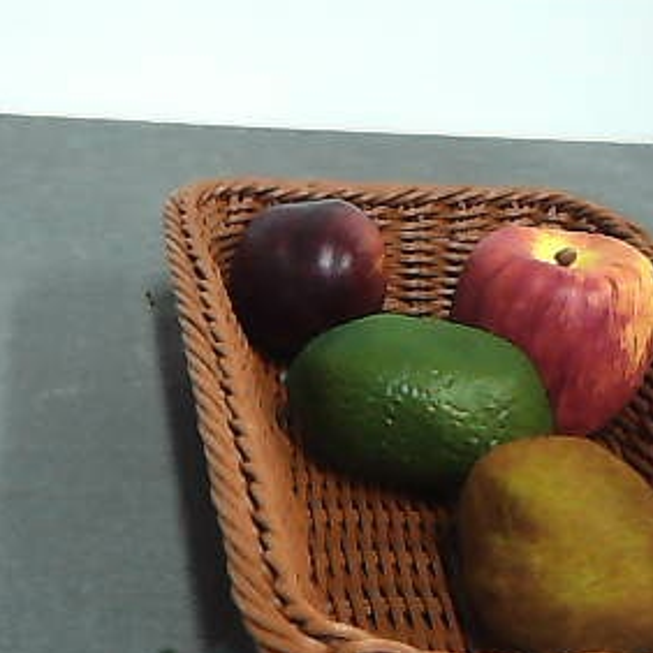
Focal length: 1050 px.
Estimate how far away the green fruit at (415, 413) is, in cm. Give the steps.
True span ≈ 5.6 cm
Edge pixels: (395, 487), (442, 320)
Span in pixels = √((442 - 395)² + (487 - 320)²) = 173 px
Depth = focal length × true span / span in pixels = 1050 × 5.6 / 173 = 34.0 cm
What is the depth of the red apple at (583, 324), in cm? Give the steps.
True span ≈ 7.2 cm
Edge pixels: (499, 230), (638, 385)
Span in pixels = √((638 - 499)² + (385 - 230)²) = 208 px
Depth = focal length × true span / span in pixels = 1050 × 7.2 / 208 = 36.3 cm
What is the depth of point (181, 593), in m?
0.318
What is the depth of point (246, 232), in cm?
41.7
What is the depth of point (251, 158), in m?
0.671
